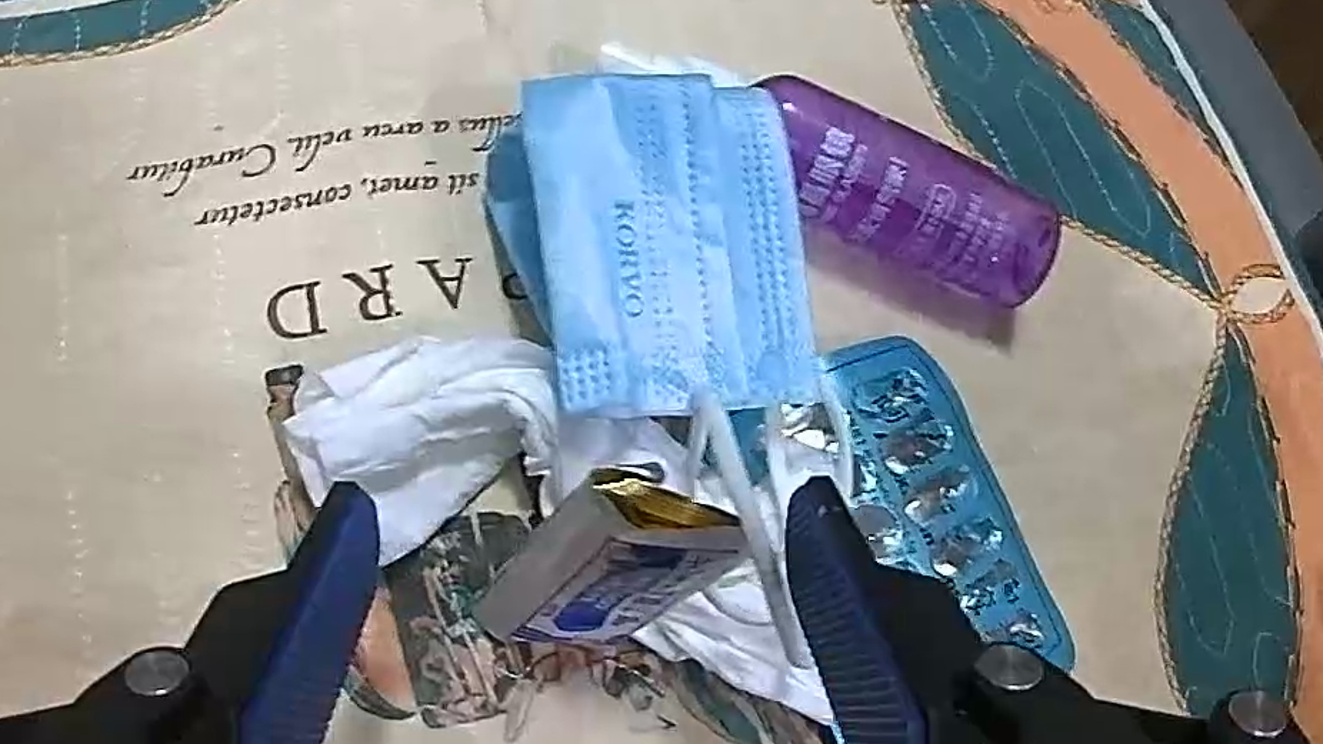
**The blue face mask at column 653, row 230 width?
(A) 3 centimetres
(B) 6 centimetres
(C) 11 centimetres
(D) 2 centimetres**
(B)

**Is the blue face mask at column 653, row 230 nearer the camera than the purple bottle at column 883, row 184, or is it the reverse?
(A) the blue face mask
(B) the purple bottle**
(A)

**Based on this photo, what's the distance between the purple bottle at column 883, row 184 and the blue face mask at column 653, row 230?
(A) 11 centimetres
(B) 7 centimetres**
(B)

